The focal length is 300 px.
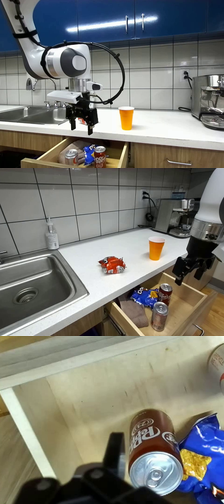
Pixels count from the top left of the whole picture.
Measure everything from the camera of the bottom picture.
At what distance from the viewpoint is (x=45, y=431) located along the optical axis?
33.2 cm

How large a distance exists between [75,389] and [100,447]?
89 mm

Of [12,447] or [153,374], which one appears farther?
[12,447]

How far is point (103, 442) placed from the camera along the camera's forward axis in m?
0.42

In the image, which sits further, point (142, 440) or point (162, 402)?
point (162, 402)

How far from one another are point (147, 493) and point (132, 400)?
0.961 ft

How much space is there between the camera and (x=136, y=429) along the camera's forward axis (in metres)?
0.34

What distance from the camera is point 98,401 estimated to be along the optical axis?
0.39m

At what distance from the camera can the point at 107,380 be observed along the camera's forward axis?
37.7cm

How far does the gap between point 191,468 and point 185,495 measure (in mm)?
61

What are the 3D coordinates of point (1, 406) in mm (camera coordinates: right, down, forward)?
(-407, -54, 1189)

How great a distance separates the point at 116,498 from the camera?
97 millimetres

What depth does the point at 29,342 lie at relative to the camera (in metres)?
0.27

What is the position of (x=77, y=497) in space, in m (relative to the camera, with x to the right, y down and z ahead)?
(-0.013, 0.029, 0.116)

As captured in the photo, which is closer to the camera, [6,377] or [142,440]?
[6,377]

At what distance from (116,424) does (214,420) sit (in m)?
0.13

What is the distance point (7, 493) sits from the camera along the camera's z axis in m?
0.61
